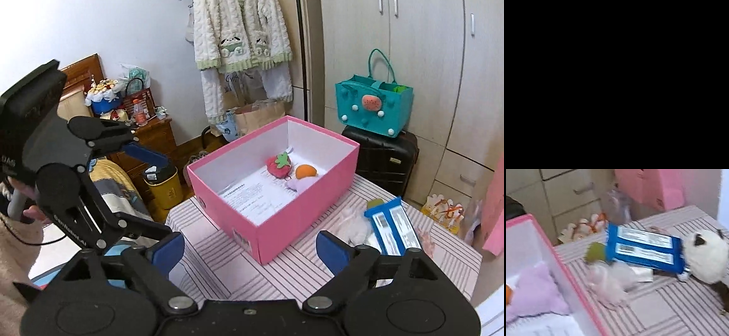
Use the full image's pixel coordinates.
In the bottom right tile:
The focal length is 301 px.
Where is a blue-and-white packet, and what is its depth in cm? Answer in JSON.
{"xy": [645, 249], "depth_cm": 47.4}
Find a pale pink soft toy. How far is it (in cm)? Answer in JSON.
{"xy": [609, 285], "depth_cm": 43.5}
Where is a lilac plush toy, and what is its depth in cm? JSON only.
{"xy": [537, 295], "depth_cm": 44.3}
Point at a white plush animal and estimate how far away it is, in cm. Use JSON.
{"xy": [710, 259], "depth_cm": 43.4}
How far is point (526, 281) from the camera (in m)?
0.466
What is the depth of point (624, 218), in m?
1.300
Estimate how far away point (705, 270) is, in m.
0.442
